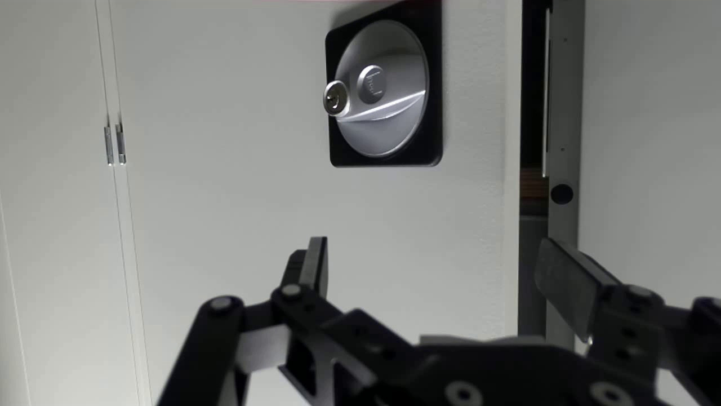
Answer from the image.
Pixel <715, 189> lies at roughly 23.6 centimetres from the camera.
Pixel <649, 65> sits 24.6 centimetres from the camera.
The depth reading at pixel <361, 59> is 21.5 centimetres.
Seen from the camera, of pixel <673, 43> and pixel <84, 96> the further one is pixel <84, 96>.
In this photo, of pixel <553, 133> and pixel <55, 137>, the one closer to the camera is pixel <553, 133>.
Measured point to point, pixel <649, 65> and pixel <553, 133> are 6.7 centimetres apart.
